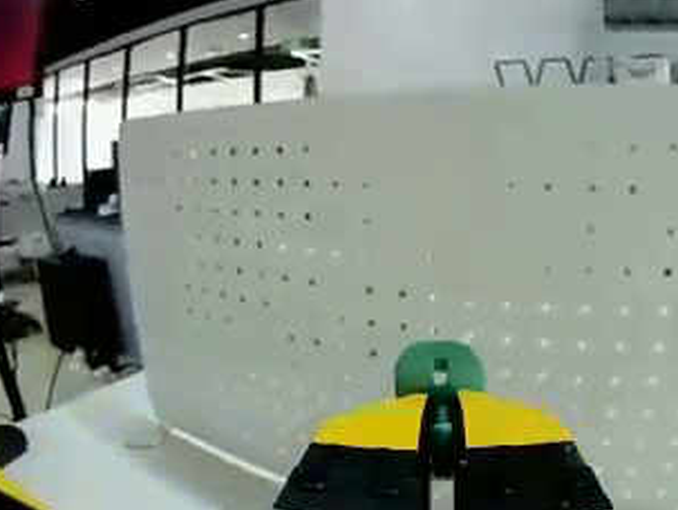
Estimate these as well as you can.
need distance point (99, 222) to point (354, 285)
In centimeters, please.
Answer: The distance separating point (99, 222) and point (354, 285) is roughly 252.6 cm.
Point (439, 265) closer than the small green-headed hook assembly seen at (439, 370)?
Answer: No.
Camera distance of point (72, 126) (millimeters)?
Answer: Point (72, 126) appears at a camera distance of 4763 mm.
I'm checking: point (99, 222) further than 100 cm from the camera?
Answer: Yes.
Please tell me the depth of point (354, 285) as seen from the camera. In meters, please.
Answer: The estimated depth of point (354, 285) from the camera is 0.355 m.
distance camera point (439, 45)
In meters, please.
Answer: Point (439, 45) appears at a camera distance of 2.529 m.
